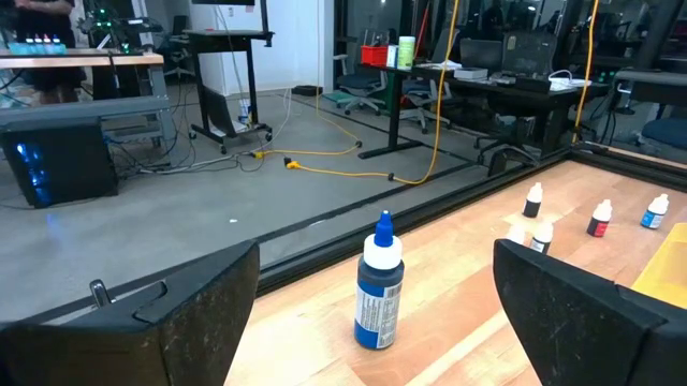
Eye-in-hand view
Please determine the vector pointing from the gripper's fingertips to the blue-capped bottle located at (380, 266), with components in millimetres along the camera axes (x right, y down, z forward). (14, 30, 135)
